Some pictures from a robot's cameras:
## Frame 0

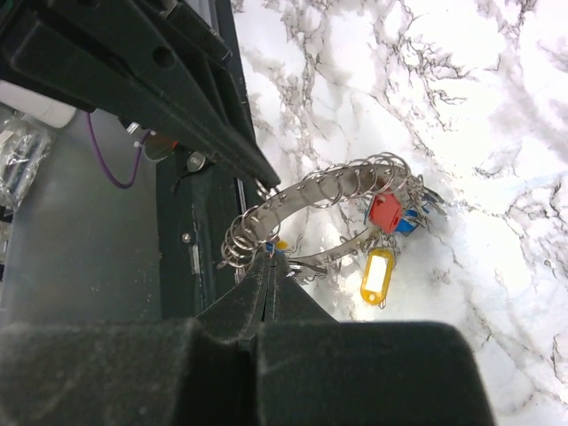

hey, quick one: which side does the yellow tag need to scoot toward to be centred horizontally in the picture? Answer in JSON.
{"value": "left"}
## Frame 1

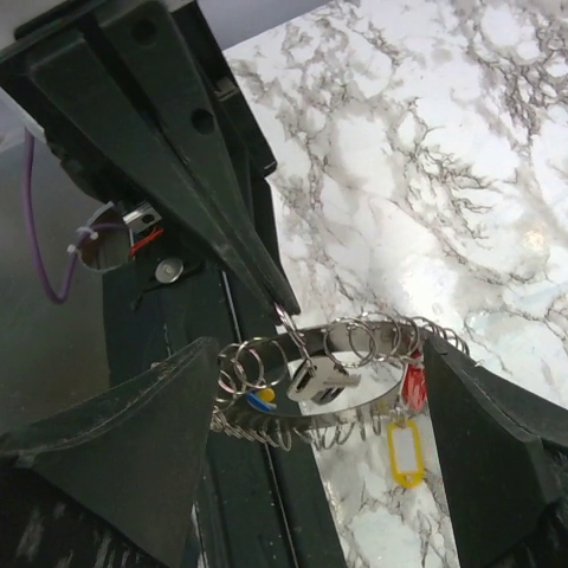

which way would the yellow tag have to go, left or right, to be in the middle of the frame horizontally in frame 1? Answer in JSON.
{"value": "left"}
